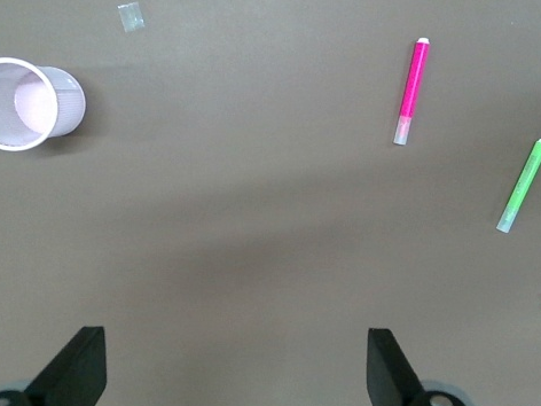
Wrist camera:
Prompt: From the wrist camera view, how far is the pink cup at 20,103 from the fingertips?
1) 44 cm
2) 27 cm
3) 16 cm
Response: 1

